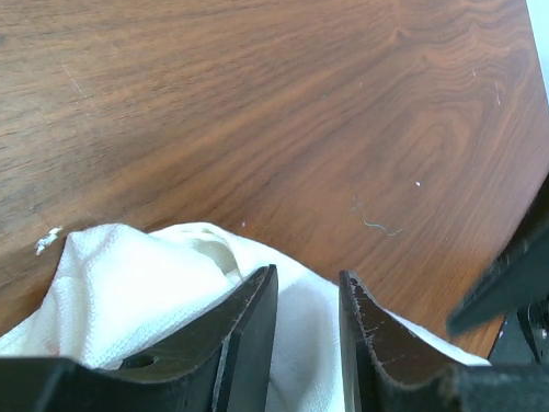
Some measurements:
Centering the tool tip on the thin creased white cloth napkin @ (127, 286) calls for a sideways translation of 2 inches to the left.
